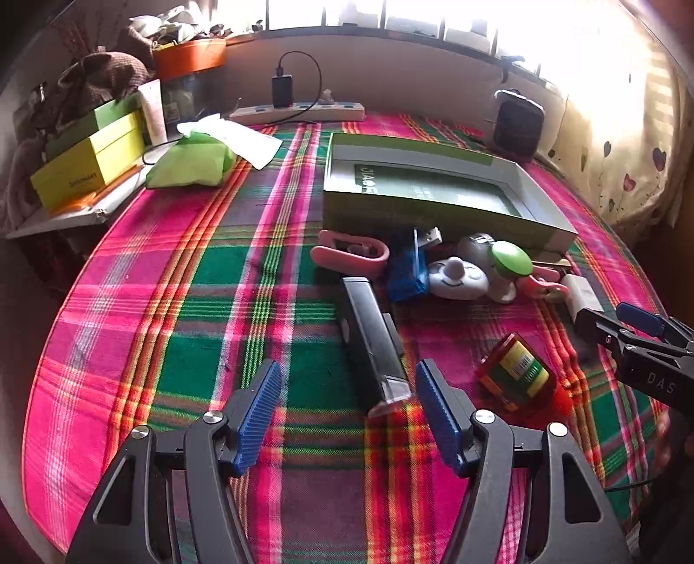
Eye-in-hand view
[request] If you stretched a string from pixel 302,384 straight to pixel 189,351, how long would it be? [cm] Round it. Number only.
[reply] 7
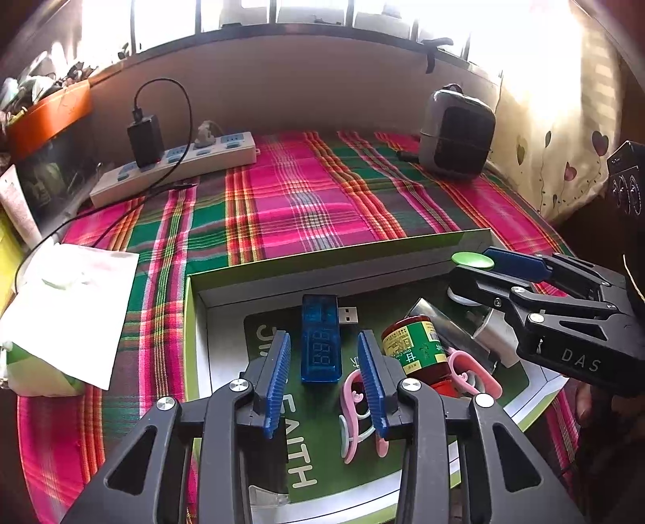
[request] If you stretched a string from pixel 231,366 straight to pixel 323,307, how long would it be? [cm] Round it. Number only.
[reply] 7
